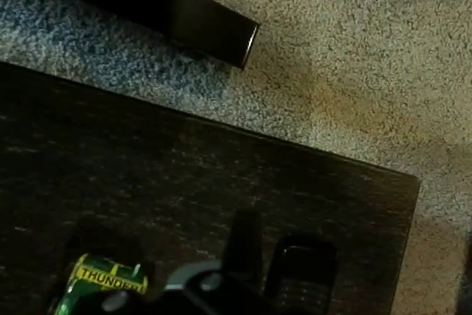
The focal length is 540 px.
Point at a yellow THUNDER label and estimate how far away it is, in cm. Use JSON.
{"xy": [89, 275], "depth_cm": 41.7}
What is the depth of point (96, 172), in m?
0.436
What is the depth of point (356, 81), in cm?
95.2
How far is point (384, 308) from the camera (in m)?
0.501
